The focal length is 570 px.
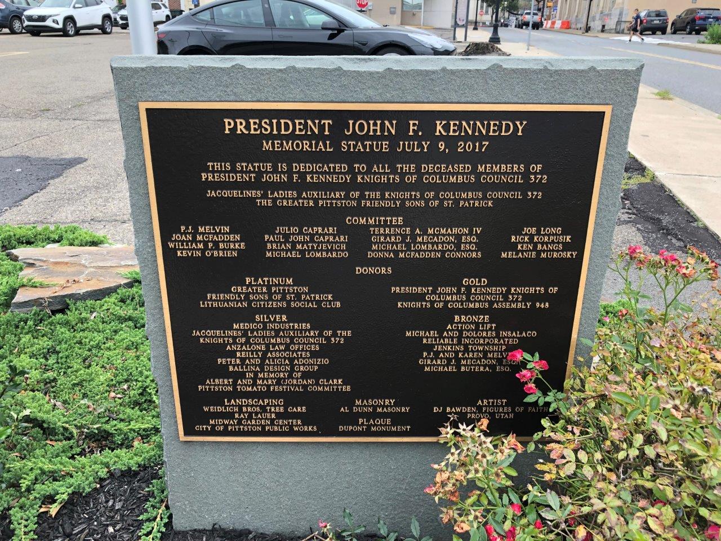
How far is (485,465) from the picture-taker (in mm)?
2117

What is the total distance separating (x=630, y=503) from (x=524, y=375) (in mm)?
602

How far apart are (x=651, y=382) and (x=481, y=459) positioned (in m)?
0.71

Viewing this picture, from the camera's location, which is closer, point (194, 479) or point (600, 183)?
point (600, 183)

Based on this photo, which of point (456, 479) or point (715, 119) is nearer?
point (456, 479)

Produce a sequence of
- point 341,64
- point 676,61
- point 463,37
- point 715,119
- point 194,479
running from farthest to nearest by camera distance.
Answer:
point 463,37 > point 676,61 > point 715,119 > point 194,479 > point 341,64

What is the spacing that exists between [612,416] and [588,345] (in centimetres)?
53

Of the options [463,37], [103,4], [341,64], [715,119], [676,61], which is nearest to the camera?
[341,64]

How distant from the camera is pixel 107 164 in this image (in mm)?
7805

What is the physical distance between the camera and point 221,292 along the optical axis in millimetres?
2504

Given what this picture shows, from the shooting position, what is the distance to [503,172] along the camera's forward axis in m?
2.35

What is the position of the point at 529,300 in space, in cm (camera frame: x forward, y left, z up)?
(255, -75, -13)

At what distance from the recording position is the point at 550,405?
2.62m

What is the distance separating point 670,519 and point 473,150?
1463mm

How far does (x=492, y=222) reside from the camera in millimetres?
2422

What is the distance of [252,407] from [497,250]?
134cm

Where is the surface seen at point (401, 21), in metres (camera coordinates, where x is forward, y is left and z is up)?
(41.34, -2.96, 18.03)

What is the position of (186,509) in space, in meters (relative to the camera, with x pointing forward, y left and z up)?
(2.86, 0.87, -1.20)

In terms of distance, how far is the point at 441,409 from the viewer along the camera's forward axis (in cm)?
270

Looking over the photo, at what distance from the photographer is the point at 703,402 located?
6.68 ft

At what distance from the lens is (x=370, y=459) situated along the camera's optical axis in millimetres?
2789

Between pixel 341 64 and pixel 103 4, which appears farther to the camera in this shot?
pixel 103 4

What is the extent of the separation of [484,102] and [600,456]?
139cm
